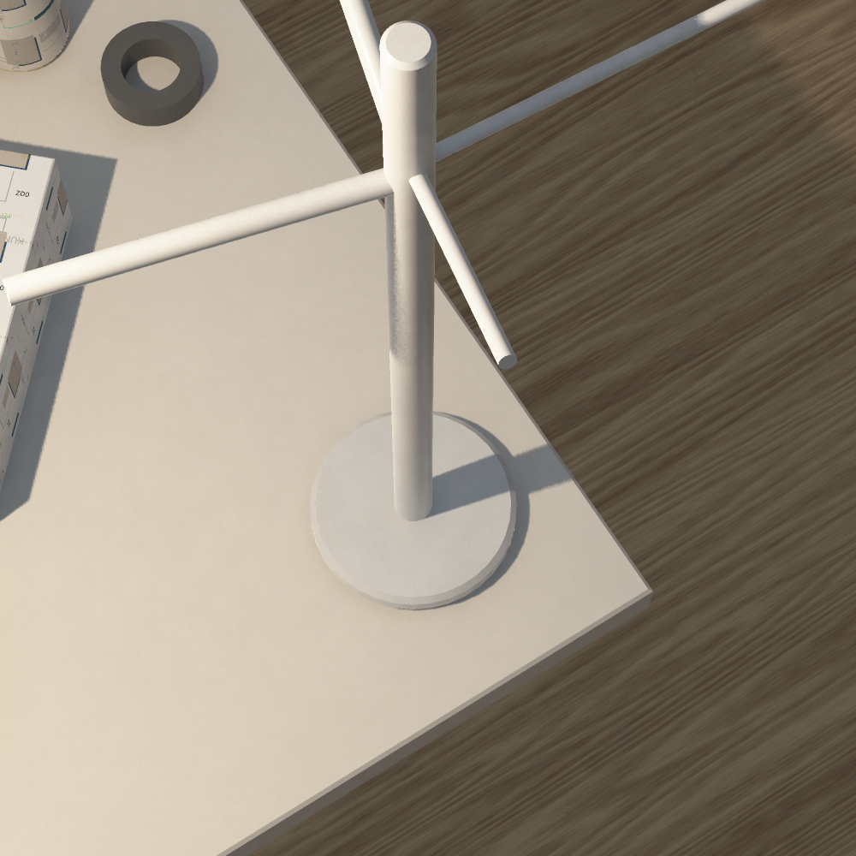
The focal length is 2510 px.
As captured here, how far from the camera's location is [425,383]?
1090 millimetres

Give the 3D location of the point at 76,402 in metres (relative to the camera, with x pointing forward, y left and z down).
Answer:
(1.295, 0.181, -0.013)

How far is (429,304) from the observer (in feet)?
3.332

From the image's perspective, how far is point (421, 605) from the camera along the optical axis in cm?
124.8

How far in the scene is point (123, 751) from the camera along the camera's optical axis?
1229mm

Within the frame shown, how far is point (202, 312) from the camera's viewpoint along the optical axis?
131.3cm

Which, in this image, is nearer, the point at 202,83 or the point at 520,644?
the point at 520,644

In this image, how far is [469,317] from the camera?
2.243 meters

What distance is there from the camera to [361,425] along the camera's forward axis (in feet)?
4.188

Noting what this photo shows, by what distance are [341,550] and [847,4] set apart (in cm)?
127.5

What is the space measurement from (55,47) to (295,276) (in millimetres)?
185

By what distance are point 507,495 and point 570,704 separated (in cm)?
88.0

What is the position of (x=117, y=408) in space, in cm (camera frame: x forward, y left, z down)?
(129.4, 16.0, -1.0)

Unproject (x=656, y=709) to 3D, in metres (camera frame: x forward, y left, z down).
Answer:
(2.114, -0.192, 0.237)

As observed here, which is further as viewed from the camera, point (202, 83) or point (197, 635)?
point (202, 83)

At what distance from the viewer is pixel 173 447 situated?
4.221 feet

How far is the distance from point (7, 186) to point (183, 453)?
0.161 m

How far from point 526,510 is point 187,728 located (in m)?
0.203

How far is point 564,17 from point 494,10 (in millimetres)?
66

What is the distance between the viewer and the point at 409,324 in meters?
1.026
